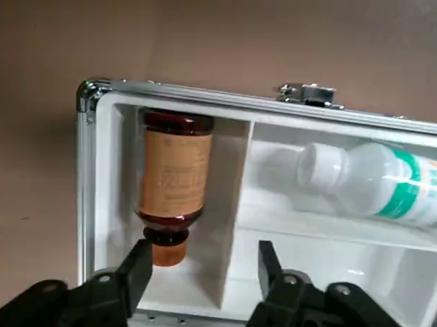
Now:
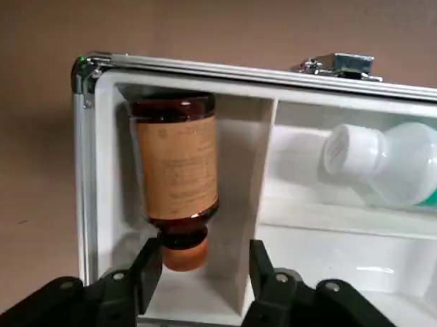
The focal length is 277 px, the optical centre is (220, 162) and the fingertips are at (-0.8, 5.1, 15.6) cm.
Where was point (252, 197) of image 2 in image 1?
[233, 203]
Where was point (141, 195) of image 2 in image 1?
[138, 194]
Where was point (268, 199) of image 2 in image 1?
[245, 205]
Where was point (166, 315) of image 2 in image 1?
[153, 306]
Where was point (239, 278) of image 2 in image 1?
[219, 273]
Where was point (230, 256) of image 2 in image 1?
[211, 254]
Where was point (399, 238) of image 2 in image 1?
[364, 244]
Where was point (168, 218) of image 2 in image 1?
[159, 216]
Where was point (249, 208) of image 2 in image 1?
[229, 212]
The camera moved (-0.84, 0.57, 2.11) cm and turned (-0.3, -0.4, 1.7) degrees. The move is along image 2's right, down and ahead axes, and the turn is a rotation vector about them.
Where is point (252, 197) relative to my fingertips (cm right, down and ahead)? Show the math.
Same point in image 1: (233, 203)
Lens distortion: small
Corrected for the turn = (233, 203) rotated by (0.3, 0.4, -1.7) degrees = (236, 201)
Parallax in x = 236 - 252 = -16 px
Pixels from centre = 236 - 220 = 16 px
Depth = (focal length · move right - pixels from centre · move ahead) / parallax = (277 · (-0.84) - 16 · 2.11) / (-16) = (-232.68 - 33.76) / (-16) = -266.44 / (-16) = 16.7 cm
Right of the camera = (x - centre x) · depth / focal length = (252 - 220) · 16.7 / 277 = 1.9 cm
Down from the camera = (y - centre y) · depth / focal length = (197 - 162) · 16.7 / 277 = 2.1 cm
From the fingertips = (right, down, depth) - fingertips = (1.9, 2.1, 16.7) - (-0.8, 5.1, 15.6) = (2.7, -3.0, 1.1) cm
Between the fingers? no
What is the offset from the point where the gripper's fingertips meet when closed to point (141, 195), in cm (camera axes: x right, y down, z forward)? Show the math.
Same point in image 1: (138, 194)
Lens distortion: small
Corrected for the turn = (138, 194) rotated by (0.3, 0.4, -1.7) degrees = (141, 195)
Parallax in x = 141 - 141 = 0 px, too small to triangulate
Depth by eye ≈ 13.9 cm
Right of the camera = (x - centre x) · depth / focal length = (141 - 220) · 13.9 / 277 = -4.0 cm
Down from the camera = (y - centre y) · depth / focal length = (195 - 162) · 13.9 / 277 = 1.7 cm
From the fingertips = (right, down, depth) - fingertips = (-4.0, 1.7, 13.9) - (-0.8, 5.1, 15.6) = (-3.2, -3.4, -1.7) cm
Between the fingers? no
